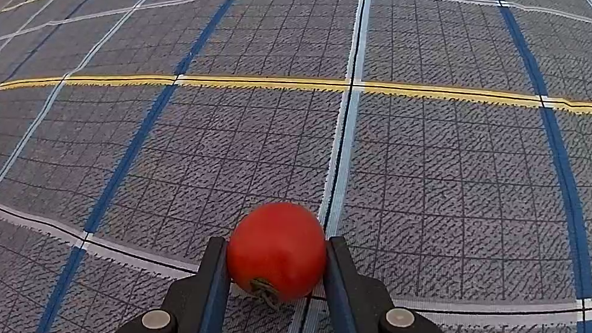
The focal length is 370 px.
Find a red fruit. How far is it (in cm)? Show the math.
Position in the image: (276, 248)
Opposite edges: (254, 294), (303, 207)
Size in pixels = √((303 − 254)² + (294 − 207)²) = 100 px
Actual size ≈ 3.0 cm
Distance = focal length × actual size ÷ size in pixels = 370 × 3.0 ÷ 100 = 11.1 cm
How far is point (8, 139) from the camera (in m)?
0.22
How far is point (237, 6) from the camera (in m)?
0.27
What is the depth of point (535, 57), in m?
0.18
